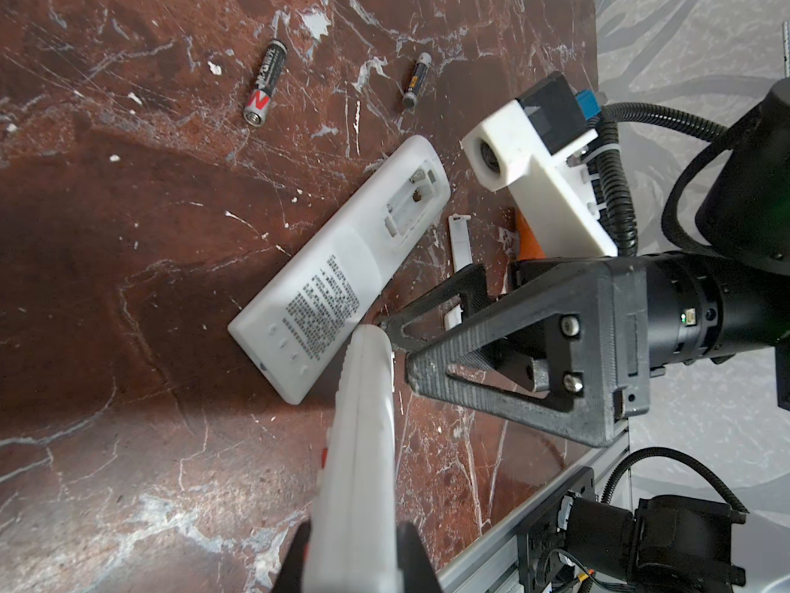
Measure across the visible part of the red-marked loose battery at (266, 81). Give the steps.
Real size ~ 4.4 cm
Edges: (250, 124), (282, 42)
Size in pixels = sqrt((282 - 250)**2 + (124 - 42)**2) = 88 px
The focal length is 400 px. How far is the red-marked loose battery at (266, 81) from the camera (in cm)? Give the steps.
Distance from the camera = focal length * real size / size in pixels = 400 * 4.4 / 88 = 20.0 cm
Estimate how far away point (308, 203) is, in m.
0.223
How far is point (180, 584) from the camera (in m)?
0.170
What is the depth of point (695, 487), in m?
0.611
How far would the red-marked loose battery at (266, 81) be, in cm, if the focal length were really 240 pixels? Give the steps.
Distance from the camera = focal length * real size / size in pixels = 240 * 4.4 / 88 = 12.0 cm
